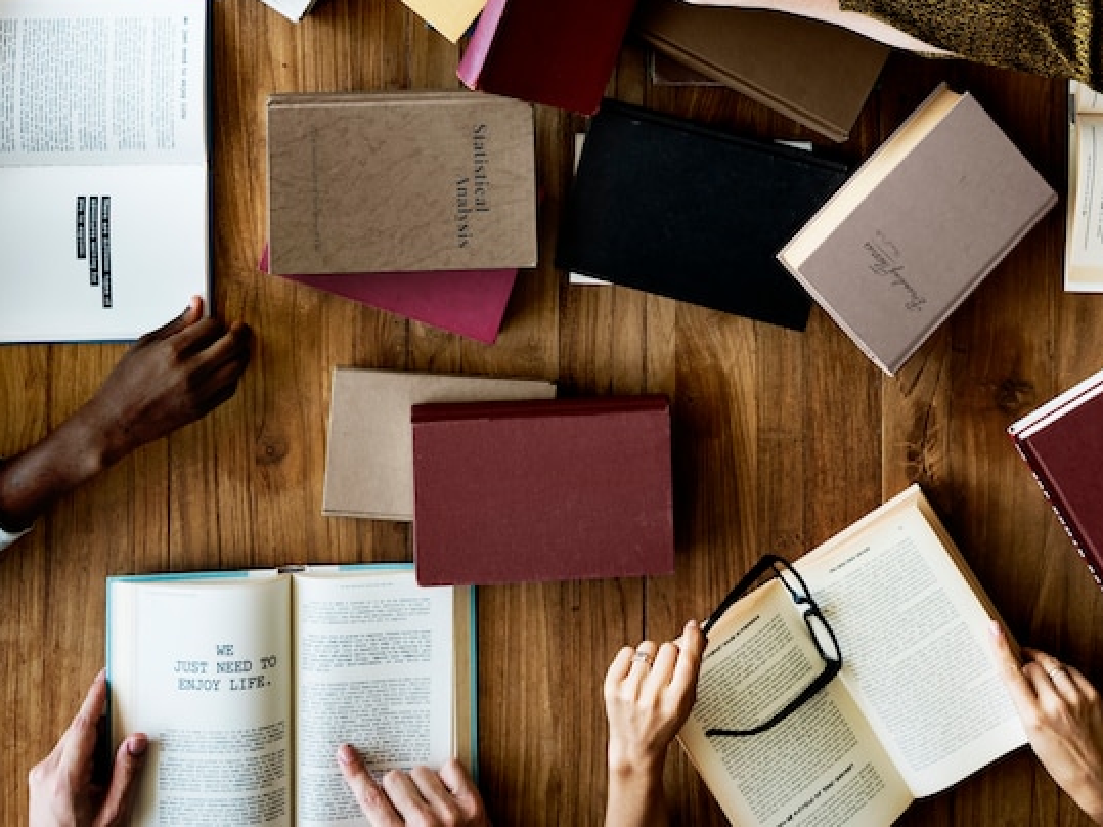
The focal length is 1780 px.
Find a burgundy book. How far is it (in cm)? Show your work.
Location: (543, 490)
Endpoints: (416, 498), (672, 482)
Apparent span = √((672 - 416)² + (498 - 482)²) = 256 px
Physical span ≈ 20.8 cm
Depth = focal length × physical span / apparent span = 1780 × 20.8 / 256 = 144.6 cm
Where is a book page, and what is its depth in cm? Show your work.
Location: (915, 643)
Endpoints: (866, 520), (964, 774)
Apparent span = √((964 - 866)² + (774 - 520)²) = 272 px
Physical span ≈ 22.8 cm
Depth = focal length × physical span / apparent span = 1780 × 22.8 / 272 = 149.2 cm
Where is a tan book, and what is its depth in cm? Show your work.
Location: (917, 226)
Endpoints: (835, 320), (1003, 132)
Apparent span = √((1003 - 835)² + (320 - 132)²) = 252 px
Physical span ≈ 20.3 cm
Depth = focal length × physical span / apparent span = 1780 × 20.3 / 252 = 143.4 cm
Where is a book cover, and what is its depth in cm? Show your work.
Location: (692, 211)
Endpoints: (571, 185), (790, 236)
Apparent span = √((790 - 571)² + (236 - 185)²) = 225 px
Physical span ≈ 18.5 cm
Depth = focal length × physical span / apparent span = 1780 × 18.5 / 225 = 146.4 cm
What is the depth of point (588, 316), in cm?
150.6
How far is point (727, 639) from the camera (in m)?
1.49
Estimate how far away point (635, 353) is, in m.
1.51
